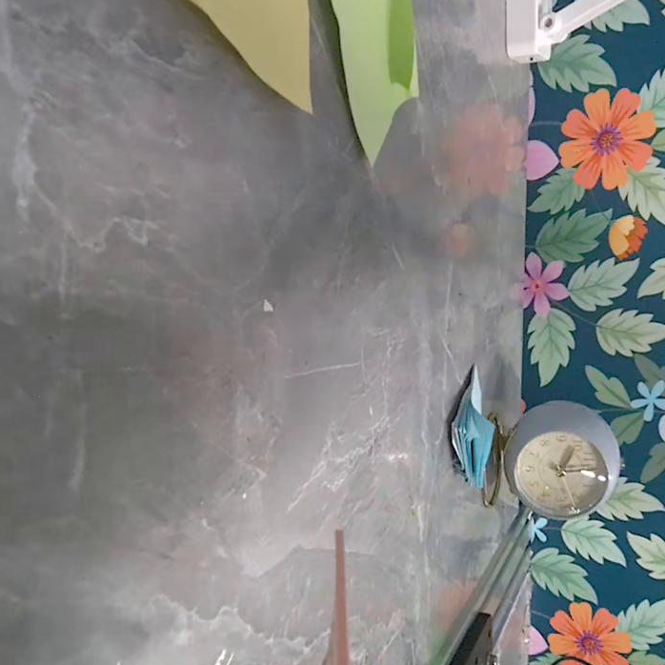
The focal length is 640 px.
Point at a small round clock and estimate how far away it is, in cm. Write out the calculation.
Location: (558, 448)
Endpoints: (521, 418), (603, 500)
Apparent span = √((603 - 521)² + (500 - 418)²) = 116 px
True span ≈ 8.6 cm
Depth = focal length × true span / apparent span = 640 × 8.6 / 116 = 47.4 cm
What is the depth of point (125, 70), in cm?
15.6
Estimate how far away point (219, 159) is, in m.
0.191
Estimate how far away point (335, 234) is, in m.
0.260
